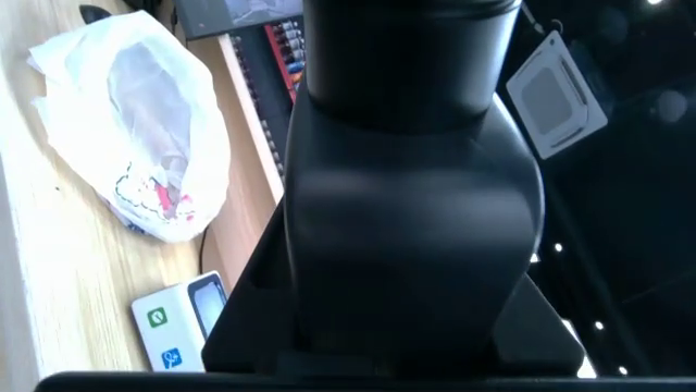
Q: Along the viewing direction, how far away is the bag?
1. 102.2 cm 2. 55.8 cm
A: 2. 55.8 cm
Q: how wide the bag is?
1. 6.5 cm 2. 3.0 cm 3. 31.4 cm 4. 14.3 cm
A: 3. 31.4 cm
